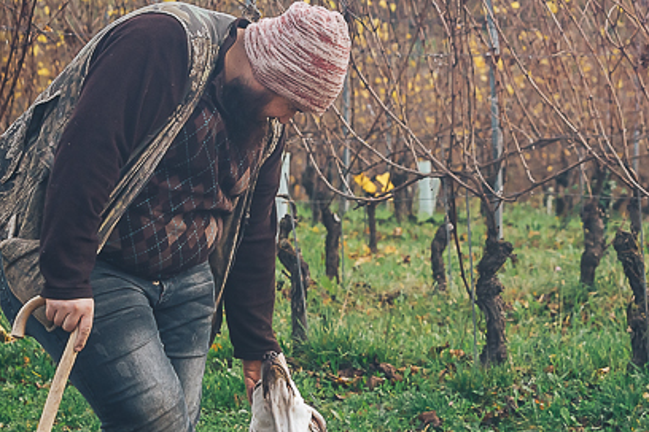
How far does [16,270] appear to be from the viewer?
297 centimetres

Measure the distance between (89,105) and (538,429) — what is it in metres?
3.60

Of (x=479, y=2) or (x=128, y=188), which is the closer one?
(x=128, y=188)

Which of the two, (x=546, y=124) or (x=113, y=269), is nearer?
(x=113, y=269)

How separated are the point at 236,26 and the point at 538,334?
4572 mm

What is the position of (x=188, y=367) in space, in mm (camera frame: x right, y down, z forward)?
(-388, 439, 3242)

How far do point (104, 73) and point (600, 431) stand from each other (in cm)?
366

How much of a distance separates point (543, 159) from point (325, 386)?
798 centimetres

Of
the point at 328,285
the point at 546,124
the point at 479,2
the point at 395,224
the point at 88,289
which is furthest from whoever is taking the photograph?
the point at 395,224

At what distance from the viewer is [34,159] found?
9.87 feet

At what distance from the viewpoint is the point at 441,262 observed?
29.4ft

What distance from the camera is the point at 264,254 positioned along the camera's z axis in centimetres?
359

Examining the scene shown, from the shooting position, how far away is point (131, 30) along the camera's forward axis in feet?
9.61

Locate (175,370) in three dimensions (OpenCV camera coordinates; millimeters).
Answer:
(-420, 443, 3210)

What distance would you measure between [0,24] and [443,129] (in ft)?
13.7

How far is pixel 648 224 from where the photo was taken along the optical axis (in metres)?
13.5

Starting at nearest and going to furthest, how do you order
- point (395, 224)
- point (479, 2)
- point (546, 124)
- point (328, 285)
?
point (479, 2) → point (328, 285) → point (546, 124) → point (395, 224)

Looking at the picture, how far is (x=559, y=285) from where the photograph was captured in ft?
28.9

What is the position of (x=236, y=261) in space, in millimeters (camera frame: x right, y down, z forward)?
(-276, 145, 3563)

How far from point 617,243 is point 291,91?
3.91m

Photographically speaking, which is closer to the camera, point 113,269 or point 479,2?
point 113,269

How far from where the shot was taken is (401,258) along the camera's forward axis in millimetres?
10552

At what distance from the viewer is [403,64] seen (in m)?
8.16
